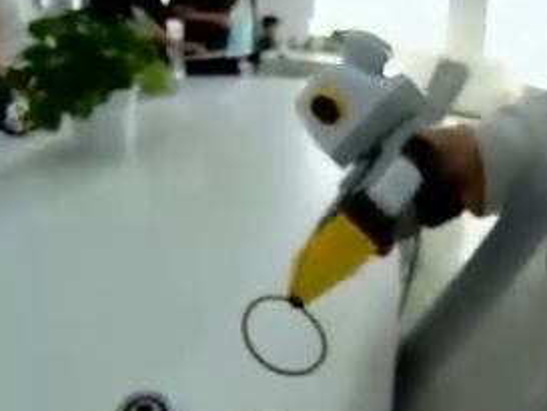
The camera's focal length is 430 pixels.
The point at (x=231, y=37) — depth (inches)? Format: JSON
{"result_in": 85}
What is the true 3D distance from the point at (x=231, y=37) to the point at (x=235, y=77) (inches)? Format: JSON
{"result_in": 14}
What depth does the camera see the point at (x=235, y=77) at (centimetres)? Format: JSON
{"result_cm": 195}
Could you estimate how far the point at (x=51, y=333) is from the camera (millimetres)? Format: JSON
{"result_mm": 338}
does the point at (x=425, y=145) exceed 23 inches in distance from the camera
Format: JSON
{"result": false}
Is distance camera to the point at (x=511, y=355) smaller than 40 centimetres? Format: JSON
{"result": true}
